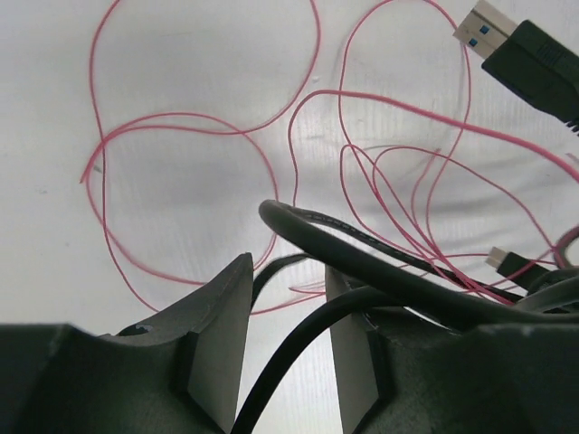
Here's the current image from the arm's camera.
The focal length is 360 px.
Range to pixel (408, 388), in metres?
About 0.052 metres
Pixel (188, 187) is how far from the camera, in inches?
About 8.3 inches
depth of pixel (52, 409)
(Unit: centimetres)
About 3.1 centimetres
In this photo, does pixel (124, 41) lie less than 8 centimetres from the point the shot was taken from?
No
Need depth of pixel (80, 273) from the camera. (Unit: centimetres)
About 21.8 centimetres
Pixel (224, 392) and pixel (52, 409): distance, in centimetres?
About 6.2 centimetres
